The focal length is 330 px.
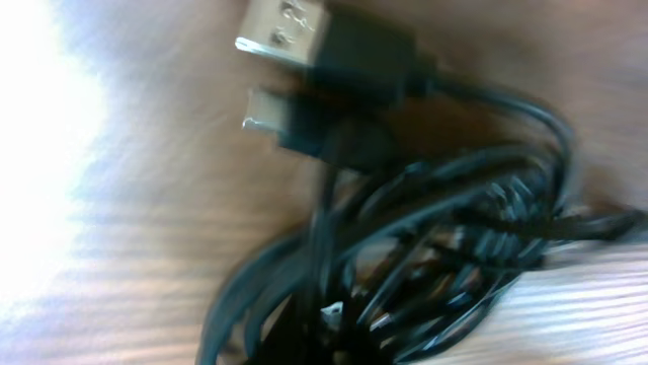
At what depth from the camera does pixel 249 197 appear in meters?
0.08

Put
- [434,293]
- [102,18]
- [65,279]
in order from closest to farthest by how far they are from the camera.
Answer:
[102,18], [65,279], [434,293]

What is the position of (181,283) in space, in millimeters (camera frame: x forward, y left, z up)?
(89, 39, -27)

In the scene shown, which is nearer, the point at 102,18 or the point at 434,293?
the point at 102,18

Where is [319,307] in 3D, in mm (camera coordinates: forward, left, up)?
(77, 1, -29)

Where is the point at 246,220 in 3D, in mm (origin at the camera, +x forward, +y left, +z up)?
(84, 20, -9)

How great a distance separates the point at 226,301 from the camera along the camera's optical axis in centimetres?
9.3

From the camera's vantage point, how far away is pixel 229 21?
61 mm

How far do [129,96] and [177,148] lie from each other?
1.3 cm

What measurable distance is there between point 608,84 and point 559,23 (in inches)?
1.14

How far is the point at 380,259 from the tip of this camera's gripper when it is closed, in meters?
0.02

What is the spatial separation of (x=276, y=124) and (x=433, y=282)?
7.3 centimetres

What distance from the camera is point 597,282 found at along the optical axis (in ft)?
0.50

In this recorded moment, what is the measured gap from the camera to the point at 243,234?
0.09 metres

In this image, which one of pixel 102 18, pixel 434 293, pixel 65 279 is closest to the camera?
pixel 102 18

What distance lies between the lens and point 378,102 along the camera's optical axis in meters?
0.07

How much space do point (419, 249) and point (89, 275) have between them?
0.09m

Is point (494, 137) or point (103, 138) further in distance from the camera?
point (494, 137)

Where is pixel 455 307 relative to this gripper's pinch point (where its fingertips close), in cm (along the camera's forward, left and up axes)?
(1.8, -4.6, -0.9)

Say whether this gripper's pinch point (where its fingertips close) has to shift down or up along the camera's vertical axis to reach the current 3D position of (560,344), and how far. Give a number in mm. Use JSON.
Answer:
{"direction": "down", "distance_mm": 54}

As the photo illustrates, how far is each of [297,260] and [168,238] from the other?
0.107 feet

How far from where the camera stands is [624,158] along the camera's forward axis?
0.361 feet

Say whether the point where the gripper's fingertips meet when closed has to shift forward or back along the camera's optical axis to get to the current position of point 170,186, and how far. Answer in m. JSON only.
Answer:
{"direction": "back", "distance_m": 0.021}

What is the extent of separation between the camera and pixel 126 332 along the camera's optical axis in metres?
0.09

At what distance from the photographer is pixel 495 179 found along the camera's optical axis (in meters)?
0.09
